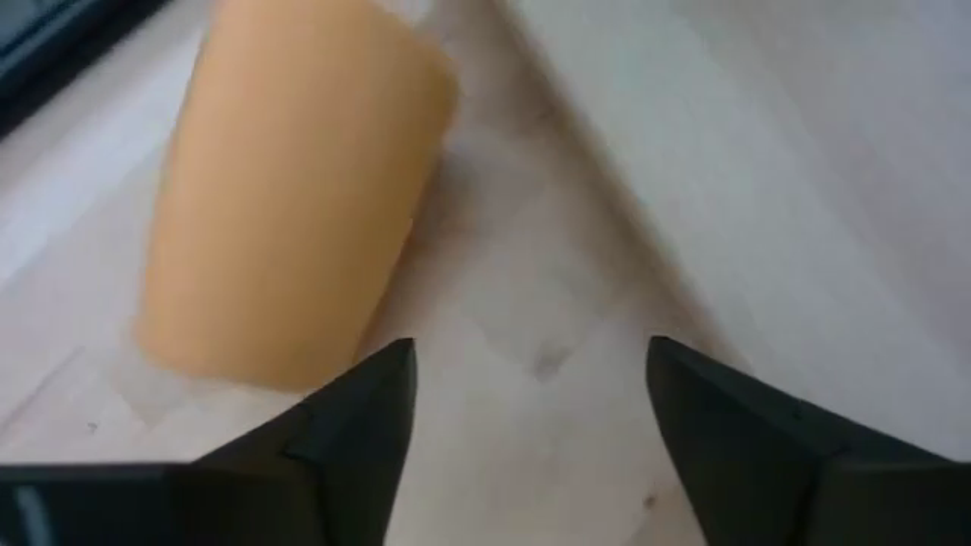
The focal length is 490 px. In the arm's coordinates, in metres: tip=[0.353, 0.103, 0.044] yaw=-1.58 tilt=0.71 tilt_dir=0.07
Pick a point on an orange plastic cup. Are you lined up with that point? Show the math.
Orange plastic cup: pixel (289, 191)
Spot straight below the gripper: (534, 392)
Gap right in the picture ≈ -0.060 m
Gap up in the picture ≈ 0.042 m
Picture right, in the arm's axes = (cos(yaw), sin(yaw)) = (cos(-1.58), sin(-1.58)) = (-0.009, -1.000)
Picture up, in the arm's axes = (-sin(yaw), cos(yaw)) = (1.000, -0.009)
Move = gap right × picture right + gap up × picture up = -0.060 × (-0.009, -1.000) + 0.042 × (1.000, -0.009) = (0.043, 0.060) m
Goal = tip + move = (0.353, 0.103) + (0.043, 0.060) = (0.396, 0.163) m
Length of the move = √(0.043² + 0.060²) = 0.074 m
Lined up (within 0.02 m)? 0.074 ≥ 0.02, so no
